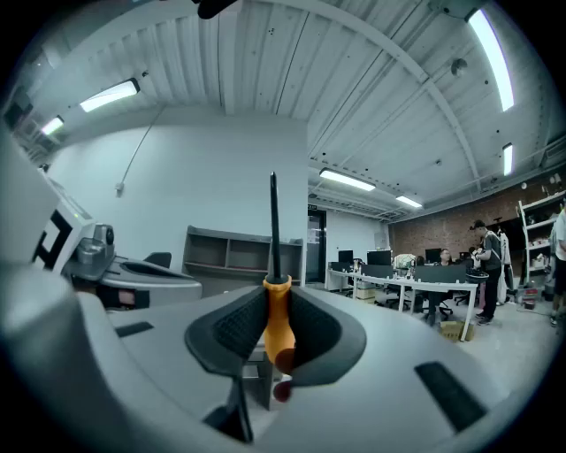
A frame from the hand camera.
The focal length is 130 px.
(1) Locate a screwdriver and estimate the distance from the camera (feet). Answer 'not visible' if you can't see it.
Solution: (x=277, y=319), 0.3 ft
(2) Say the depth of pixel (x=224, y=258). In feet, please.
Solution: Looks like 3.2 ft.
